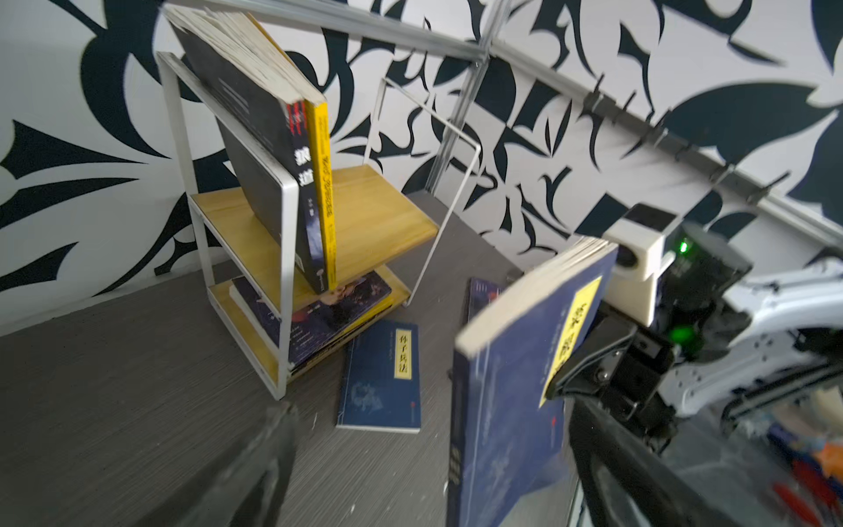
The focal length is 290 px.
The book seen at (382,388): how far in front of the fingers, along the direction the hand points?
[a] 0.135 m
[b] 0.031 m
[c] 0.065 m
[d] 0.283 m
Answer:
d
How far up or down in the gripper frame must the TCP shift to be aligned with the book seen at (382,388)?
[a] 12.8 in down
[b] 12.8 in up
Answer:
a
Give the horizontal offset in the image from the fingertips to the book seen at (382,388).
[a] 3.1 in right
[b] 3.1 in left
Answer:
b
